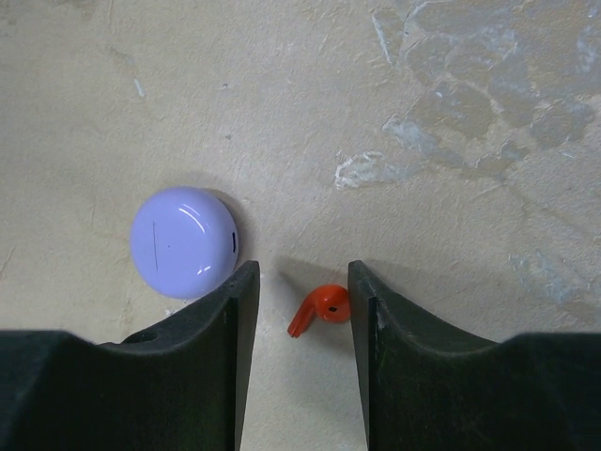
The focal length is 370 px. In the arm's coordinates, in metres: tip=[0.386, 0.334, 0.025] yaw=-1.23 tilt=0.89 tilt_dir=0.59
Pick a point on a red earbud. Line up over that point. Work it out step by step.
Red earbud: at (321, 304)
Spot straight below the gripper: (310, 266)
Gap right in the image ≈ 0.006 m
Gap up in the image ≈ -0.015 m
Image right, in the arm's axes = (cos(yaw), sin(yaw)) = (cos(-1.23), sin(-1.23)) = (0.334, -0.942)
Image up, in the arm's axes = (-sin(yaw), cos(yaw)) = (0.942, 0.334)
Move = gap right * image right + gap up * image up = 0.006 * (0.334, -0.942) + (-0.015) * (0.942, 0.334) = (-0.012, -0.011) m
Goal = tip + move = (0.386, 0.334) + (-0.012, -0.011) = (0.374, 0.323) m
Length of the move = sqrt((-0.012)^2 + (-0.011)^2) = 0.016 m
Lined up before moving (within 0.02 m)? 0.016 < 0.02, so yes
